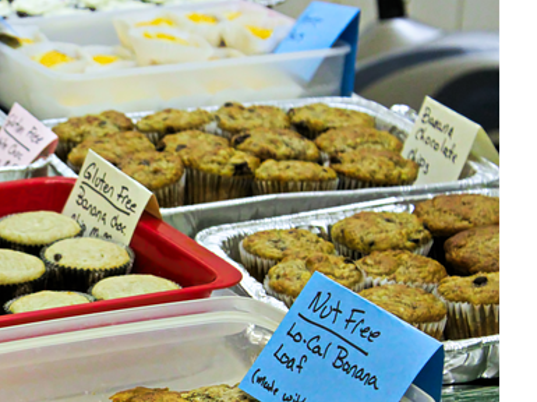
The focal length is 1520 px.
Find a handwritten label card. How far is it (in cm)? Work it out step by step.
Location: (342, 362)
Edge pixels: (248, 370), (444, 356)
Size in the image = sqrt((444 - 248)^2 + (370 - 356)^2) = 196 px
Real size: about 11.1 cm
Depth = focal length * real size / size in the image = 1520 * 11.1 / 196 = 86.1 cm
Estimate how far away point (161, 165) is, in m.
1.300
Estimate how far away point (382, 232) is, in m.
1.164
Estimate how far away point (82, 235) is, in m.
1.169
